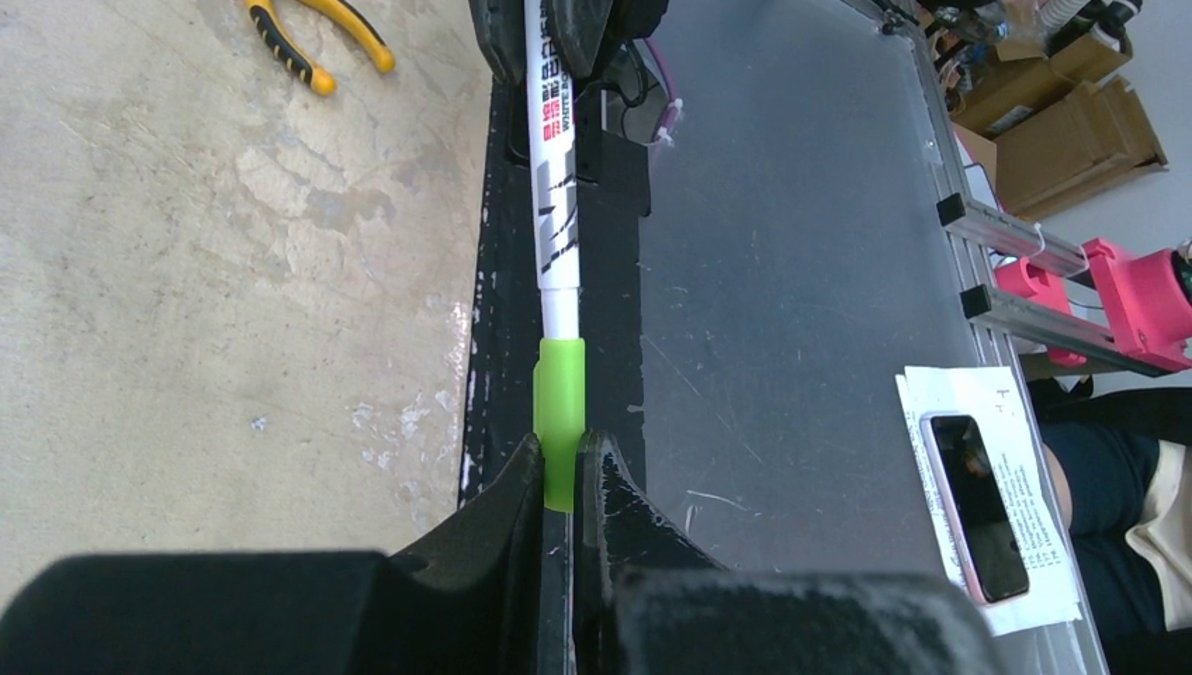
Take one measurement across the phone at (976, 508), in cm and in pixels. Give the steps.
Actual size ≈ 15.3 cm
Edges: (950, 415), (1002, 599)
Apparent size = √((1002 - 950)² + (599 - 415)²) = 191 px
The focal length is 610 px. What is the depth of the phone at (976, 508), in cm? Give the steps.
Distance = focal length · actual size / apparent size = 610 · 15.3 / 191 = 48.9 cm
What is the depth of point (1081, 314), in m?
0.77
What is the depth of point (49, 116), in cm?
27.8
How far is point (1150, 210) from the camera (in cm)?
200.8
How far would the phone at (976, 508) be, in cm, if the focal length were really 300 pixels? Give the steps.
Distance = focal length · actual size / apparent size = 300 · 15.3 / 191 = 24.0 cm
